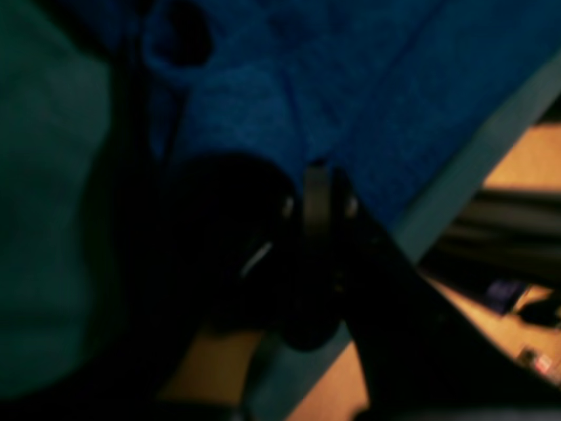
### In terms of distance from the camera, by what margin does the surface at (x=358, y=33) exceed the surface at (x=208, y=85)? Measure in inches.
The distance from the camera to the surface at (x=358, y=33) exceeds that to the surface at (x=208, y=85) by 0.9 inches.

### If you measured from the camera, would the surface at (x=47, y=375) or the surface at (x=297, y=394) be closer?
The nearer to the camera, of the surface at (x=47, y=375) and the surface at (x=297, y=394), is the surface at (x=47, y=375).

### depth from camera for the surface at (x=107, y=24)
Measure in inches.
Measured from the camera, the surface at (x=107, y=24) is 4.9 inches away.

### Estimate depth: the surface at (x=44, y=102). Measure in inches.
The estimated depth of the surface at (x=44, y=102) from the camera is 5.0 inches.

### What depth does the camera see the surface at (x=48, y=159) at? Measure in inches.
Judging by eye, the surface at (x=48, y=159) is 5.1 inches from the camera.

